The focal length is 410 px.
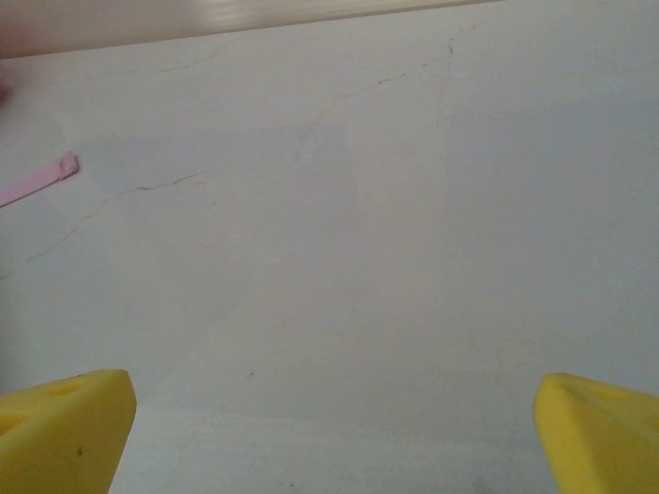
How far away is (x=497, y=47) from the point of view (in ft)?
1.005

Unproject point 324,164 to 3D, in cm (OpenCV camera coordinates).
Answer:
(-0.2, -5.2, 25.6)

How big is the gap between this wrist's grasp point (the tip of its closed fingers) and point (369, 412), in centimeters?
7.2

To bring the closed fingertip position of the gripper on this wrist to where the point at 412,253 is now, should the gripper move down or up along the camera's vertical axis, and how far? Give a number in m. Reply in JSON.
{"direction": "up", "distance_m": 0.030}

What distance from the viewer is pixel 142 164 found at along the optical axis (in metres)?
0.290

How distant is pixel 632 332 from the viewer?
159 mm

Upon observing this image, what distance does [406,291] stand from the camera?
188mm

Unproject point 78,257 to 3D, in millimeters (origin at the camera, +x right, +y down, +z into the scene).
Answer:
(-149, 6, 240)

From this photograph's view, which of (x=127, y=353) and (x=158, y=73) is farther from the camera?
(x=158, y=73)

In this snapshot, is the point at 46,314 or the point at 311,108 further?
the point at 311,108

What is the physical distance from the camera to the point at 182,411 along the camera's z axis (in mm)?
170

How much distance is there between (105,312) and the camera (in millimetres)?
211

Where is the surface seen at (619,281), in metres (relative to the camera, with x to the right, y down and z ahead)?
(0.126, 0.015, 0.173)

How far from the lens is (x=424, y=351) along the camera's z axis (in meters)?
0.169

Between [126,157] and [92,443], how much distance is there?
264 millimetres

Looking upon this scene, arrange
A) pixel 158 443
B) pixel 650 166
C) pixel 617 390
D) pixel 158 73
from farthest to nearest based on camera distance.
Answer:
pixel 158 73
pixel 650 166
pixel 158 443
pixel 617 390

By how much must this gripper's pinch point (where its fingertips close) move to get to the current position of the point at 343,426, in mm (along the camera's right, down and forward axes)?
(5, 36, 62)

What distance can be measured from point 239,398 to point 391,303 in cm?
7.8

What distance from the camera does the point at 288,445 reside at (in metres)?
0.155

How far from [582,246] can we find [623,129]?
0.312ft

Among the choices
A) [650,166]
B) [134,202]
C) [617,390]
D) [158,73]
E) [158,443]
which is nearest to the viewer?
[617,390]

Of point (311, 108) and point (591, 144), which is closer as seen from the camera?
point (591, 144)

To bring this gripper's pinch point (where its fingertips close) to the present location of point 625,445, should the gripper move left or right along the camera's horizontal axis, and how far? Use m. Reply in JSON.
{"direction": "right", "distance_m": 0.048}

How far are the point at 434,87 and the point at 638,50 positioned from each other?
0.455 feet

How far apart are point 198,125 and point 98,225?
10.8cm

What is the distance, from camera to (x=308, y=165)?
258 millimetres

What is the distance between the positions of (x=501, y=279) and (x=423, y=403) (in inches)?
2.69
